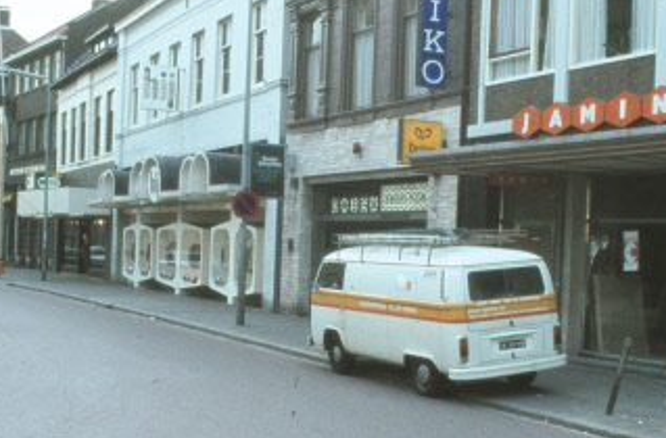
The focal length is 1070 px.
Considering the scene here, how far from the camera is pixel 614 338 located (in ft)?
55.3

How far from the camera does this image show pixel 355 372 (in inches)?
598

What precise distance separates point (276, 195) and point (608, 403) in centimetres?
1367

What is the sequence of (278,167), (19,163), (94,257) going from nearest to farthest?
(278,167)
(94,257)
(19,163)

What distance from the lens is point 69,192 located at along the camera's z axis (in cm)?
4323

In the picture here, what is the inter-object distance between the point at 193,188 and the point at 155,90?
6.17 metres

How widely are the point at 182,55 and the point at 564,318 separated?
19693 mm

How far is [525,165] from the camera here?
16461 mm

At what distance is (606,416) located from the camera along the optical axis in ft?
37.3

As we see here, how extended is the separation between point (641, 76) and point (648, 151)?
88.5 inches

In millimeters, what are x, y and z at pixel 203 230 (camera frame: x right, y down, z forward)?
(-3763, 338, 31163)

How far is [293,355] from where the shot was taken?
1734cm

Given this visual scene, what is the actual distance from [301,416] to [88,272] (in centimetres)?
3494

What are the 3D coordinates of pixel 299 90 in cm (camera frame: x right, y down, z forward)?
(-80, -306, 2585)

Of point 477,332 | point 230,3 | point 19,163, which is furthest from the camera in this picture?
point 19,163

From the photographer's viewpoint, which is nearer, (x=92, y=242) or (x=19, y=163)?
(x=92, y=242)

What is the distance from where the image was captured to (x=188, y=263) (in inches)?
1263

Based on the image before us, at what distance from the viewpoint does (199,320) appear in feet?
76.5

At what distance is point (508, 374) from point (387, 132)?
10022 mm

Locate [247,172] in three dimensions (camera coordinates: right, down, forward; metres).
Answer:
(-1.85, -1.01, 23.24)

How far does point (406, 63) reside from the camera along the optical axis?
21.9 m

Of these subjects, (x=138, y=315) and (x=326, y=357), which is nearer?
(x=326, y=357)
